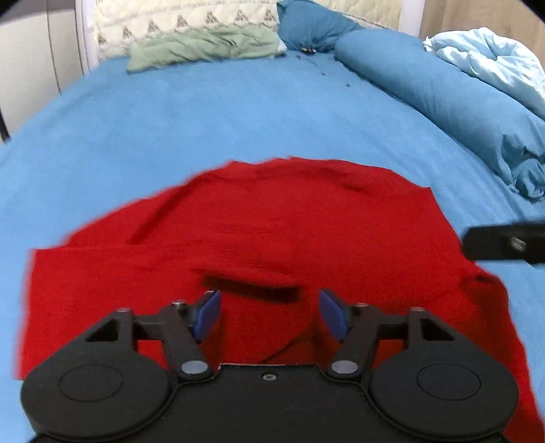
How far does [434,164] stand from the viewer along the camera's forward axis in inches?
13.63

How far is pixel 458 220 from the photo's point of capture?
10.36 inches

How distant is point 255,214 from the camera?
24.4 centimetres

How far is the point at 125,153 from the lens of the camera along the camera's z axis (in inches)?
12.88

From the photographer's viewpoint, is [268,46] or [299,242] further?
[268,46]

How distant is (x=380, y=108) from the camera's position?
0.496m

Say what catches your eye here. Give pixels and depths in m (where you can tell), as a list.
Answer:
- green cloth (205, 47): 0.744 m
- light blue blanket (494, 58)
- dark blue rolled duvet (443, 95): 0.423 m
- patterned pillow (183, 17)
- blue bed sheet (205, 111): 0.422 m
- red garment (273, 232): 0.227 m

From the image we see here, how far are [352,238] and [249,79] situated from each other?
0.576 metres

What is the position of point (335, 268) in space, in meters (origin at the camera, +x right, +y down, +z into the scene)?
(0.053, 0.024, 0.200)

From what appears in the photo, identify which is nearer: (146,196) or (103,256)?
(103,256)

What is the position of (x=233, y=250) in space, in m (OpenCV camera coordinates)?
(-0.028, 0.010, 0.203)

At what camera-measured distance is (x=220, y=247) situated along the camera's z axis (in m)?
0.208

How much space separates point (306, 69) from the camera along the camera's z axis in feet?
2.306

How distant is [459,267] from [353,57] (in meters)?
0.872

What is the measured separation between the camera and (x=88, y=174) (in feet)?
0.959

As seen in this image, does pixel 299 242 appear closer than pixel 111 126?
Yes

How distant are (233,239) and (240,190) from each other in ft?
0.242

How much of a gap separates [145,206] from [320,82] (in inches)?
23.65
